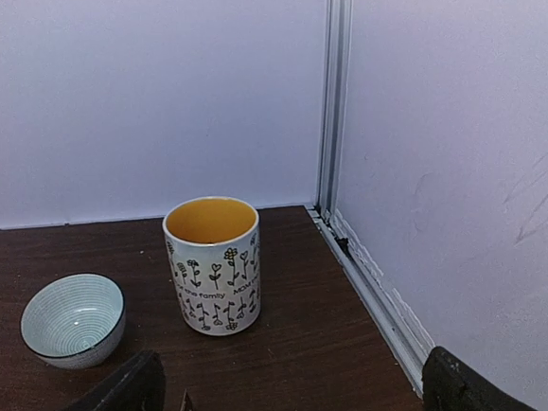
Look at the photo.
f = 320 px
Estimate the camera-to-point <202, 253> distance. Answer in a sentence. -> The camera is separated from point <202, 253> by 25.3 cm.
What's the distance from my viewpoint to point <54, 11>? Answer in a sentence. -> The distance from the camera to point <54, 11> is 36.7 cm.
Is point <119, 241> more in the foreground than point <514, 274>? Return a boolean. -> False
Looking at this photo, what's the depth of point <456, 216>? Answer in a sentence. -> From the lens, point <456, 216> is about 27.8 cm away.
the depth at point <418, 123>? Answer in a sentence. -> In this image, the depth of point <418, 123> is roughly 32.7 cm.
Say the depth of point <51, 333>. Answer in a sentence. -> The camera is separated from point <51, 333> by 25.3 cm.
